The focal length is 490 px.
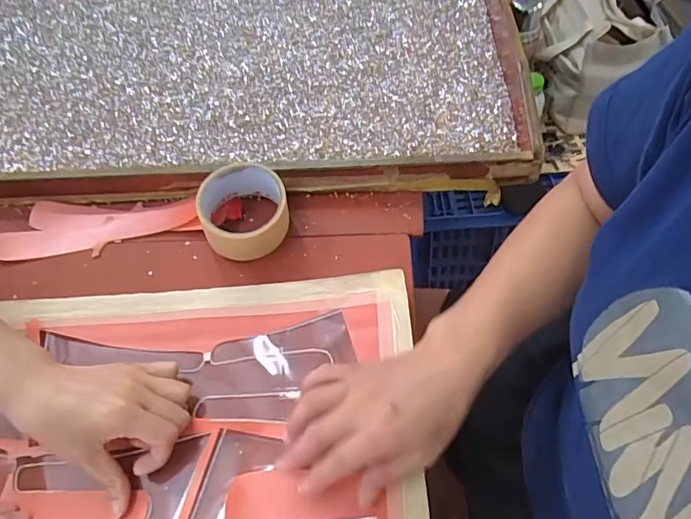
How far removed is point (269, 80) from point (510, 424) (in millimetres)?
512

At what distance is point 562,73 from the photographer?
88.8 centimetres

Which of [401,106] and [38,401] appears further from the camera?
[401,106]

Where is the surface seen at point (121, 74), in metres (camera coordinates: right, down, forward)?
(-0.324, -0.267, 0.701)

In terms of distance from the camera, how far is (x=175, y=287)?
498mm

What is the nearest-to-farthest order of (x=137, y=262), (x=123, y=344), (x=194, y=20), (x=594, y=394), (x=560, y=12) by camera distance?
(x=594, y=394) → (x=123, y=344) → (x=137, y=262) → (x=194, y=20) → (x=560, y=12)

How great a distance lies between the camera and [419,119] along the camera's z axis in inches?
22.88

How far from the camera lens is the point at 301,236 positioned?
520 millimetres

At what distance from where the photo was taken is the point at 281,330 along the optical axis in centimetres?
46.4

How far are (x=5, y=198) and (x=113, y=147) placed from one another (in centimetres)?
13.4

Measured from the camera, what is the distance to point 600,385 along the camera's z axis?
288 millimetres

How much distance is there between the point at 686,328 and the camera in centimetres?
24.2

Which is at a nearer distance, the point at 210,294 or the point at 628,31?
the point at 210,294

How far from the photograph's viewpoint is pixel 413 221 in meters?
0.52

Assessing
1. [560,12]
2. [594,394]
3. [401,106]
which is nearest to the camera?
[594,394]

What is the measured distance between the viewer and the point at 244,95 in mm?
648

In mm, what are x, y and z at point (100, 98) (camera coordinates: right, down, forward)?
(-342, -225, 679)

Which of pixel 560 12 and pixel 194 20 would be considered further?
pixel 560 12

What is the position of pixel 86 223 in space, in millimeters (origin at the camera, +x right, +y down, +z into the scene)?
(-292, -41, 558)

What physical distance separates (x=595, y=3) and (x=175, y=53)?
777 millimetres

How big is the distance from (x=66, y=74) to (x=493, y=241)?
2.545ft

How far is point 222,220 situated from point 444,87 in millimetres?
315
